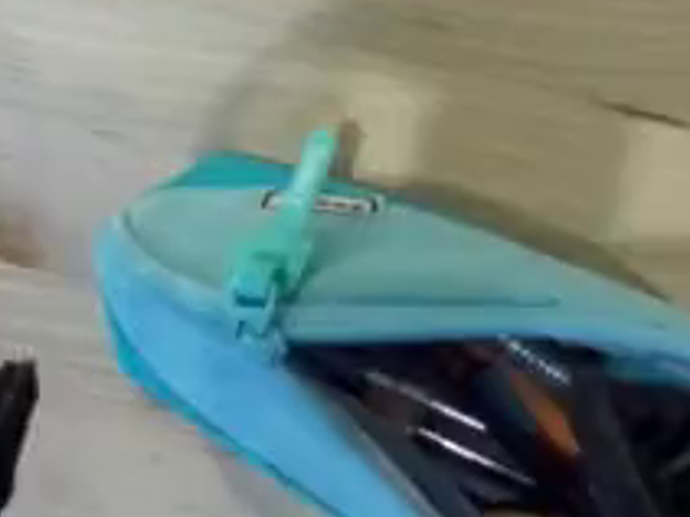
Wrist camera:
Need depth of the surface at (34,495) from the camera. A rough figure will do.
15 inches.
Does the gap between the lens and the surface at (145,505) exceed 19 inches? Write 1 for yes and 0 for no.
0
How far into the scene is the pens located at (488,446), counting from the camera? A rough figure will do.
13 inches.
How do the surface at (580,243) and the surface at (465,325) compare, which is closer to the camera?
The surface at (465,325).
Estimate depth: the surface at (76,73). A rough figure will do.
15 inches.
Could you estimate how far the surface at (237,427) is from the camera? A rough figure will do.
13 inches.
What's the as-the-crow-flies distance from the pens located at (488,446) to the surface at (76,73)? A rough figure will do.
7 inches.
What is the depth value of the surface at (67,168)? A rough figure will do.
15 inches.
